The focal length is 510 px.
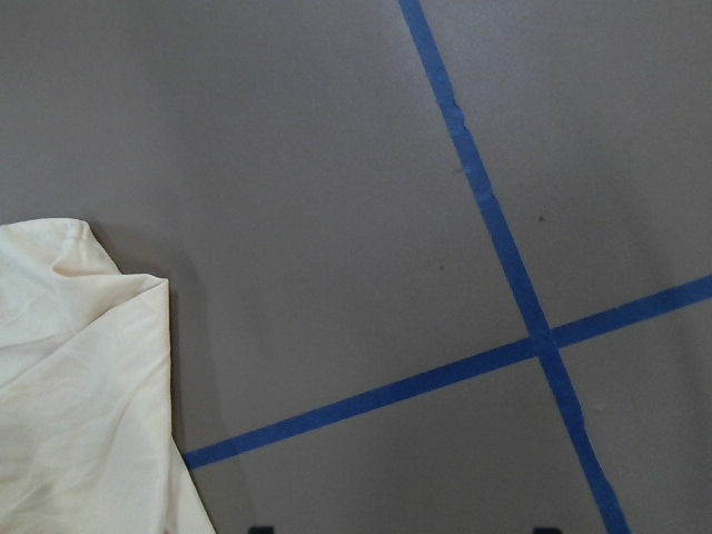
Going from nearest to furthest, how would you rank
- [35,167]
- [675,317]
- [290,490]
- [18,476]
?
[675,317] → [290,490] → [18,476] → [35,167]

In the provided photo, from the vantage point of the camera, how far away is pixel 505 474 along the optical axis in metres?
0.25

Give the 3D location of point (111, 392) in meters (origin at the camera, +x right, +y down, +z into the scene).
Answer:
(-0.137, 0.071, 0.287)

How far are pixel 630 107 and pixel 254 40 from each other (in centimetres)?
20.8

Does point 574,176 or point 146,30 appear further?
point 146,30

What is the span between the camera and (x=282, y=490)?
279 millimetres

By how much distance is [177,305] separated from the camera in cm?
30.2

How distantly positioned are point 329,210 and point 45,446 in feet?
0.73

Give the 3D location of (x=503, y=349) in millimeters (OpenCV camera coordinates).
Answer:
(73, 42, 257)

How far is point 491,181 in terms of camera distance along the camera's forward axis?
0.26 m

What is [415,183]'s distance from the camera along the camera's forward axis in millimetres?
273

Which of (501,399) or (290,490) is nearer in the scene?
(501,399)

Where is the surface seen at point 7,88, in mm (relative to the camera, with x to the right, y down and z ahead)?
(-236, -119, 344)

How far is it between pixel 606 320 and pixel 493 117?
0.12m

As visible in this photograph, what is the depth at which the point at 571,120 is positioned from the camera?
0.26 m

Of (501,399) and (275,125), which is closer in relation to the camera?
(501,399)

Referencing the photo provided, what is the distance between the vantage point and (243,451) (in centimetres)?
28.5

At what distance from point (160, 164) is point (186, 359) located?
0.389ft

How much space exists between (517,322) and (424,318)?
4.6 cm

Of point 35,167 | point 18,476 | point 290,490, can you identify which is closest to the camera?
point 290,490

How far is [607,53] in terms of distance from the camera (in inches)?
10.02

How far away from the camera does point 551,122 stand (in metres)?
0.26

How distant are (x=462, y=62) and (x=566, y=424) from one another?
19.1 cm
